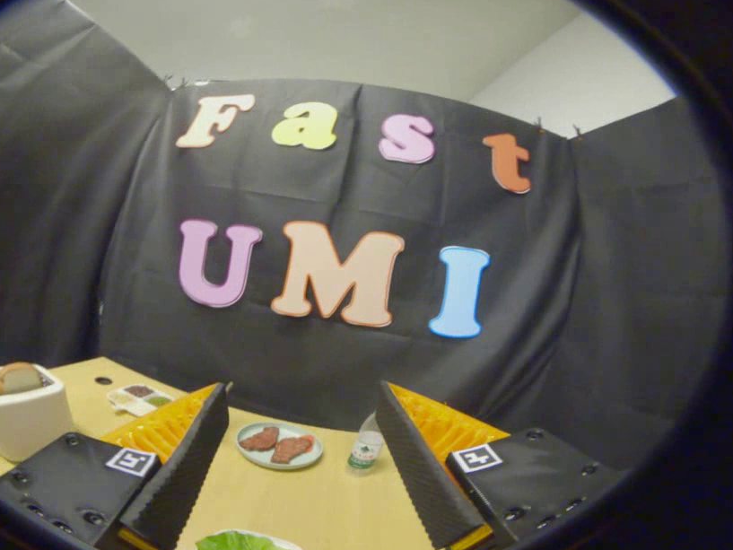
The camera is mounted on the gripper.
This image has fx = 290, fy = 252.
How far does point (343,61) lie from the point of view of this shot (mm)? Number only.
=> 1768
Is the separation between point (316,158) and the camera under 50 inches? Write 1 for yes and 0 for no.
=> 1
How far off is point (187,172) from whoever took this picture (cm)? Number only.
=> 91.3
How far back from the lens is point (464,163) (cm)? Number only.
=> 95.0
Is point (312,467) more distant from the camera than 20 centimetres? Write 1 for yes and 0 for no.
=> 1
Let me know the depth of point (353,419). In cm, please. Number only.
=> 84.2
